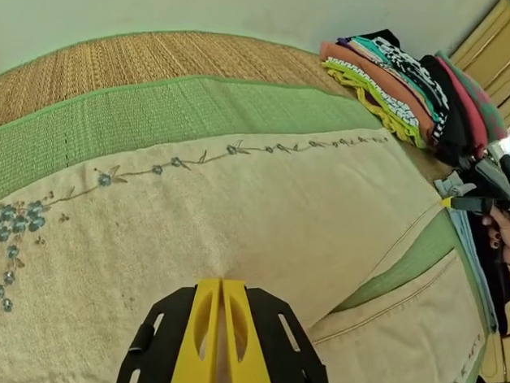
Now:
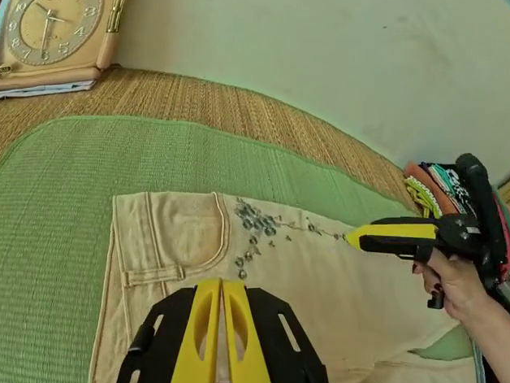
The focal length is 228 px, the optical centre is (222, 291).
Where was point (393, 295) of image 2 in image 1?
[298, 222]
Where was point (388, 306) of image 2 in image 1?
[287, 245]
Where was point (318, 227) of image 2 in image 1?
[116, 173]
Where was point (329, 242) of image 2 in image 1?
[138, 187]
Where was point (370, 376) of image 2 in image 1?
out of view
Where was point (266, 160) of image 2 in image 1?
[63, 119]
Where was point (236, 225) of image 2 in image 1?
out of view
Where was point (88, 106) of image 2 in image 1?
out of view
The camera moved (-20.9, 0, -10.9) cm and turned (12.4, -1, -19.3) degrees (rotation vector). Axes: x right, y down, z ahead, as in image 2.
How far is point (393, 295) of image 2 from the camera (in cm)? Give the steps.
Same point in image 1: (298, 222)
Lens distortion: too large to triangulate
Depth by eye ≈ 33.7 cm
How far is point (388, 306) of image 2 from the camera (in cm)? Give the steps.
Same point in image 1: (287, 245)
Lens distortion: too large to triangulate
Depth by eye ≈ 32.3 cm
